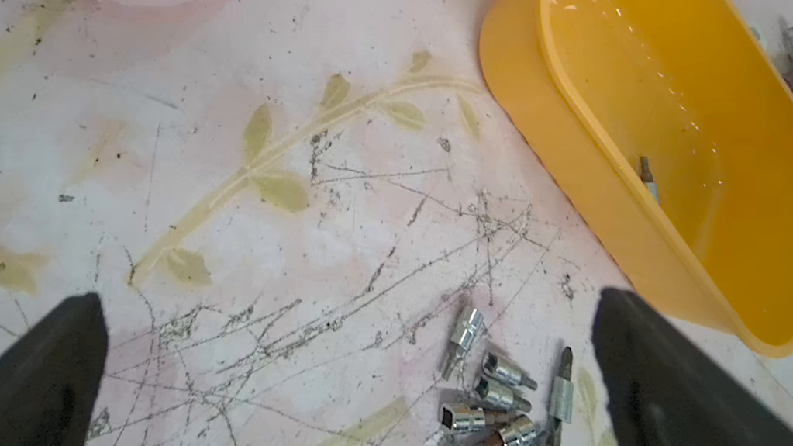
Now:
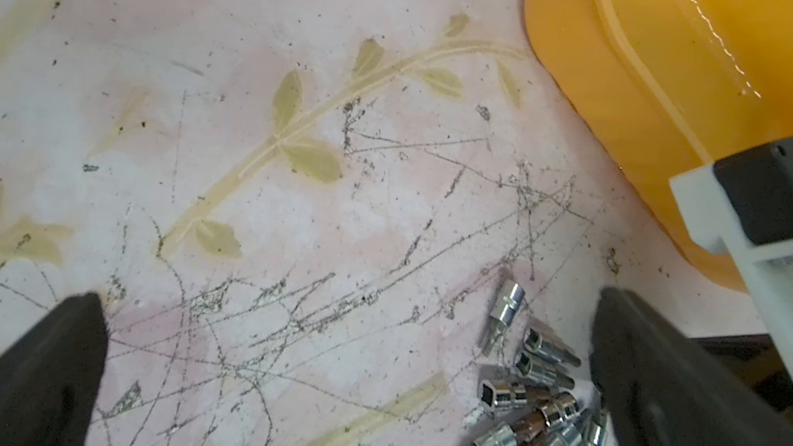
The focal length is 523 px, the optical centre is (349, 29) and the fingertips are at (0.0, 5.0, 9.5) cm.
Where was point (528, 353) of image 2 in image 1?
[487, 377]
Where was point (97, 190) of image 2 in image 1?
[72, 220]
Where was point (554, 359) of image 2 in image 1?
[512, 382]
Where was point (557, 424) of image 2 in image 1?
out of view
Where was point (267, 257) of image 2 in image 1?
[235, 284]
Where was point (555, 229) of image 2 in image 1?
[513, 256]
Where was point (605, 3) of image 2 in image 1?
[548, 44]
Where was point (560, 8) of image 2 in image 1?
[510, 48]
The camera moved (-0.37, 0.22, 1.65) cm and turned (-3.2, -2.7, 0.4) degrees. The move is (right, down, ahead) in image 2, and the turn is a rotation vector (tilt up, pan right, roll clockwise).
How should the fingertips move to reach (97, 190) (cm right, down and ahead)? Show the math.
Match in image 1: (72, 220)
Lens distortion: small, but non-square pixels can throw off triangulation
Depth: about 19.3 cm
Right of the camera: about -9.3 cm
Down from the camera: about 5.6 cm
Offset = (right, down, depth) - fingertips = (-9.3, 5.6, 19.3) - (0.0, 5.0, 9.5) = (-9.3, 0.6, 9.8) cm
Would the fingertips close on that exact spot? no
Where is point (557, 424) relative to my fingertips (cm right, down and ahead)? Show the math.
Match in image 1: out of view, so can't triangulate
Depth: about 24.4 cm
Right of the camera: about 9.7 cm
Down from the camera: about 17.3 cm
Offset = (right, down, depth) - fingertips = (9.7, 17.3, 24.4) - (0.0, 5.0, 9.5) = (9.7, 12.3, 14.9) cm
Would the fingertips close on that exact spot? no
